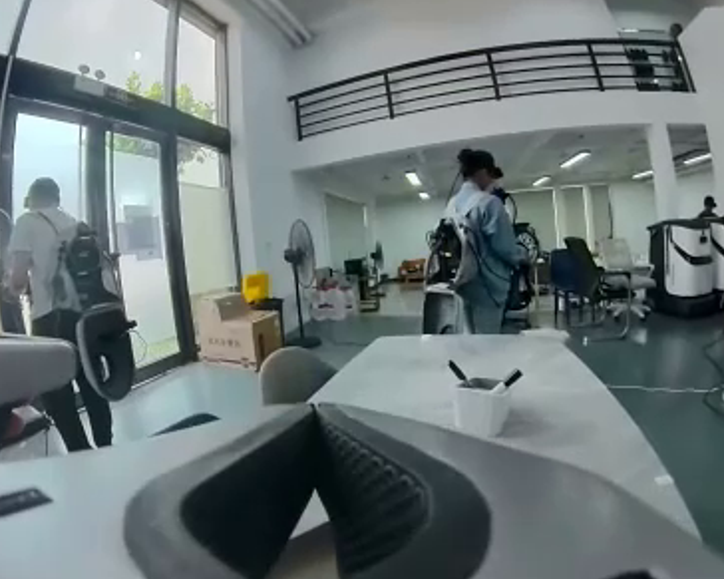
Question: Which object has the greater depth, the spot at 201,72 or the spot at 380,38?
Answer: For the spot at 201,72 versus the spot at 380,38, the deeper object is the spot at 380,38.

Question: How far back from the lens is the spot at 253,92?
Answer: From the lens, the spot at 253,92 is about 3.4 meters away.

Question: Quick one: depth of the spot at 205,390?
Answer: The estimated depth of the spot at 205,390 from the camera is 2.2 meters.

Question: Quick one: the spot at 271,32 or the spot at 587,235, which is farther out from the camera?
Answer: Seen from the camera, of the spot at 587,235 and the spot at 271,32 the further one is the spot at 587,235.

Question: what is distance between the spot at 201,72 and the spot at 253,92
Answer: From the spot at 201,72 to the spot at 253,92 it is 0.7 meters.

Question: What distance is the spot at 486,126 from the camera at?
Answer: The depth of the spot at 486,126 is 3.3 meters.

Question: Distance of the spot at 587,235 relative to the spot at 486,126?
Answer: The direct distance between the spot at 486,126 and the spot at 587,235 works out to 5.0 meters.

